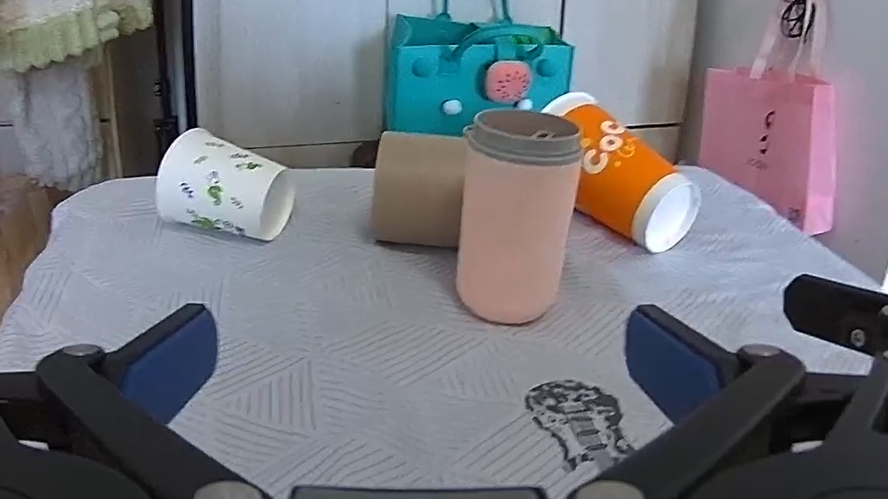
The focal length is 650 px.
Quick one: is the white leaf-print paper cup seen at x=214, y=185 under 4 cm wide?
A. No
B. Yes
A
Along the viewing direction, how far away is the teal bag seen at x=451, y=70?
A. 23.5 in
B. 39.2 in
B
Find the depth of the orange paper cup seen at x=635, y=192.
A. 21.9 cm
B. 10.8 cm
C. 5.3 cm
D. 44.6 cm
D
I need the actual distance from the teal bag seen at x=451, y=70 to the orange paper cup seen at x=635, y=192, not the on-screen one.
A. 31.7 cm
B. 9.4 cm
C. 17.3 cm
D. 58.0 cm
D
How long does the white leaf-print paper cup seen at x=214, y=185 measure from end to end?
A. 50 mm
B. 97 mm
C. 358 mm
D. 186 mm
B
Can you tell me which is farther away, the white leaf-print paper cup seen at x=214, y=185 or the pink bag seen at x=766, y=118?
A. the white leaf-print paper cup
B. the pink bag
B
